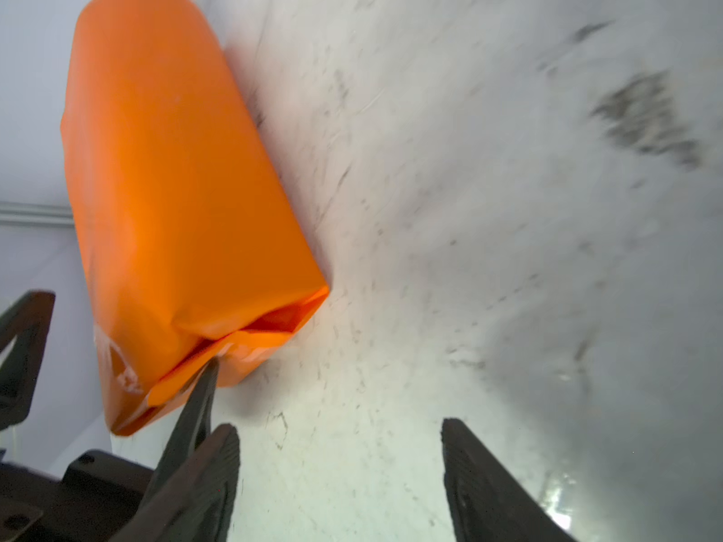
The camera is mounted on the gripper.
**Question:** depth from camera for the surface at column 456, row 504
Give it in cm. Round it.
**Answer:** 9 cm.

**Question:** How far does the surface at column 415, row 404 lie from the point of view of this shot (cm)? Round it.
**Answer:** 13 cm.

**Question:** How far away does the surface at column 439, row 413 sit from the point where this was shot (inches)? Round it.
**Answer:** 5 in.

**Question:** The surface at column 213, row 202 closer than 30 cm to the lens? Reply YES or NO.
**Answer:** YES.

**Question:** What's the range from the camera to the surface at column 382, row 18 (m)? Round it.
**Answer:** 0.13 m.

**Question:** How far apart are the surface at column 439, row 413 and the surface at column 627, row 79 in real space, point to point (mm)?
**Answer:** 116 mm.

